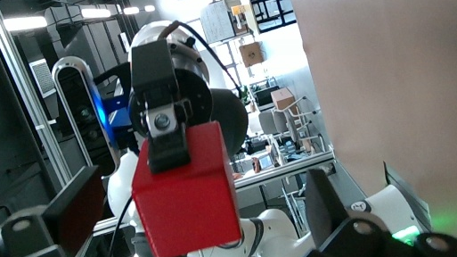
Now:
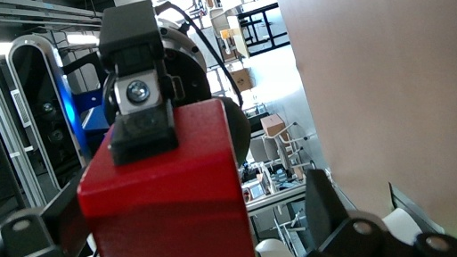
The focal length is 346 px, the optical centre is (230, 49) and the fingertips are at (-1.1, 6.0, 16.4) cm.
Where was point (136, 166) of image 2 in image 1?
[164, 175]
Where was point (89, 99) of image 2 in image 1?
[115, 103]
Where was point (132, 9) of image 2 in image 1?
[153, 50]
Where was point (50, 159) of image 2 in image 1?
[81, 136]
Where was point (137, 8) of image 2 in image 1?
[157, 49]
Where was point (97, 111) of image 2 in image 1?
[121, 111]
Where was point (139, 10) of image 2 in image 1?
[159, 51]
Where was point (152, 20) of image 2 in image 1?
[169, 60]
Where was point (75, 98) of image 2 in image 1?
[104, 102]
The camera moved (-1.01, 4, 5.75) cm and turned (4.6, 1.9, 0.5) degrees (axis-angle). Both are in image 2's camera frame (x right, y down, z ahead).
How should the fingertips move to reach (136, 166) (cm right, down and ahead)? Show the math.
Same point in image 1: (164, 175)
Lens distortion: small
With the camera's turn undone = (164, 175) rotated by (-4.6, -1.9, -0.5) degrees = (151, 209)
Shift in y = 209 − 166 = 43 px
Pixels from centre = 209 − 49 = 160 px
Depth = (focal length × move down − pixels from centre × move ahead) ÷ shift = (346 × 4 − 160 × 5.75) ÷ 43 = (1384 − 920) ÷ 43 = 464 ÷ 43 = 10.8 cm
Right of the camera = (x − centre x) × depth ÷ focal length = (136 − 230) × 10.8 ÷ 346 = -2.9 cm
Down from the camera = (y − centre y) × depth ÷ focal length = (166 − 49) × 10.8 ÷ 346 = 3.7 cm
From the fingertips = (right, down, depth) − fingertips = (-2.9, 3.7, 10.8) − (-1.1, 6.0, 16.4) = (-1.8, -2.3, -5.6) cm
Would the fingertips close on that exact spot? no
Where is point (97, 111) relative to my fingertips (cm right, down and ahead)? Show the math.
Same point in image 1: (121, 111)
Lens distortion: small
With the camera's turn undone = (121, 111) rotated by (-4.6, -1.9, -0.5) degrees = (107, 142)
Shift in y = 142 − 111 = 31 px
Pixels from centre = 142 − 49 = 93 px
Depth = (focal length × move down − pixels from centre × move ahead) ÷ shift = (346 × 4 − 93 × 5.75) ÷ 31 = (1384 − 534.75) ÷ 31 = 849.25 ÷ 31 = 27.4 cm
Right of the camera = (x − centre x) × depth ÷ focal length = (97 − 230) × 27.4 ÷ 346 = -10.5 cm
Down from the camera = (y − centre y) × depth ÷ focal length = (111 − 49) × 27.4 ÷ 346 = 4.9 cm
From the fingertips = (right, down, depth) − fingertips = (-10.5, 4.9, 27.4) − (-1.1, 6.0, 16.4) = (-9.4, -1.1, 11.0) cm
Would the fingertips close on that exact spot? no
